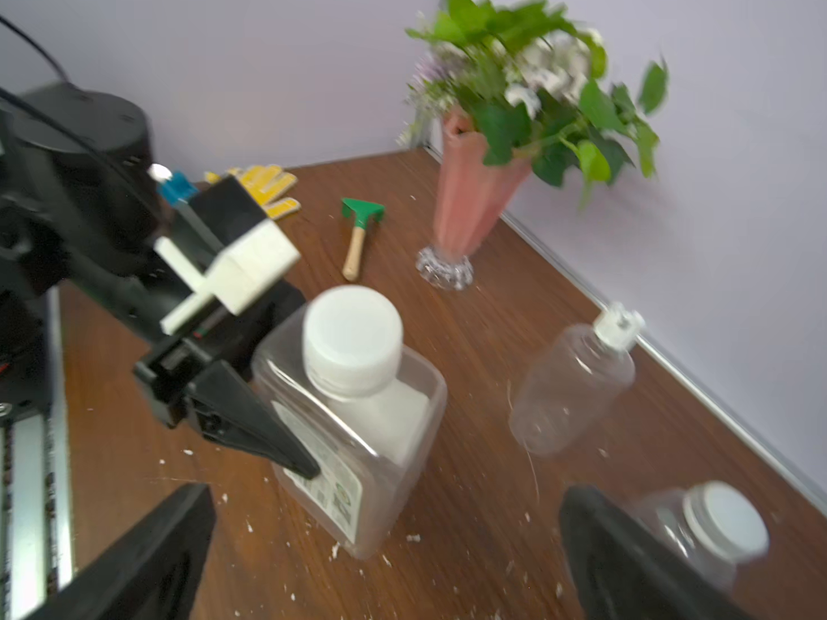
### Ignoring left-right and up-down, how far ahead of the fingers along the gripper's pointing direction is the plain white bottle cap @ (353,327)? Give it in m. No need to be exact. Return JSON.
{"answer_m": 0.06}

